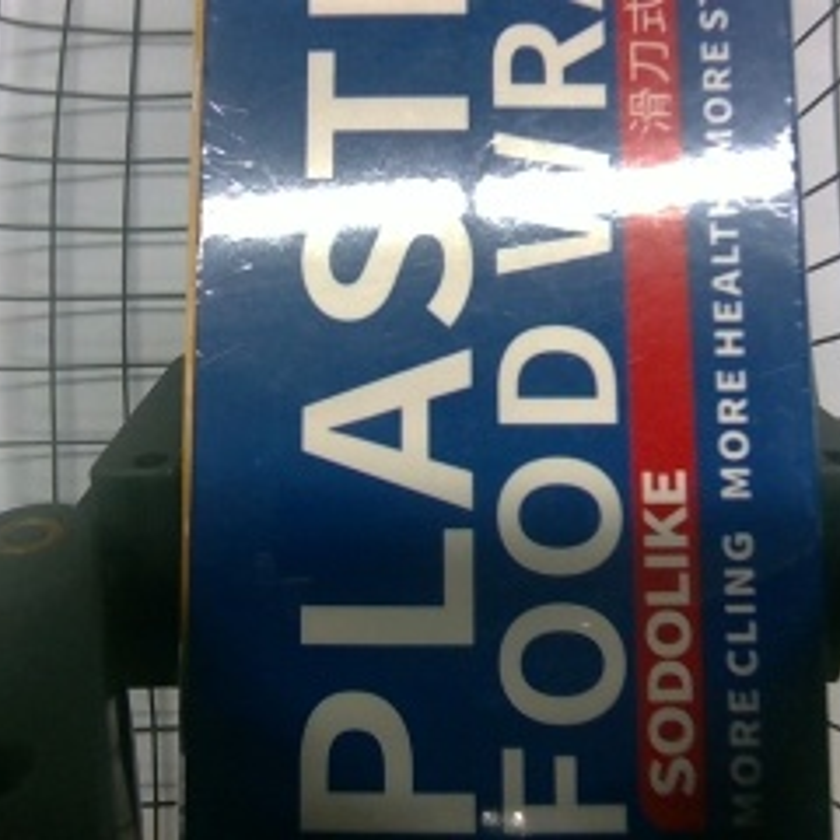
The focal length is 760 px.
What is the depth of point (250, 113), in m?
0.07
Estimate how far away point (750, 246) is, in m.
0.07
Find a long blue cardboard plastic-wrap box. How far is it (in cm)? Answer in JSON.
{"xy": [505, 568], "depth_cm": 6.5}
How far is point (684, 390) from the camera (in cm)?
6.6
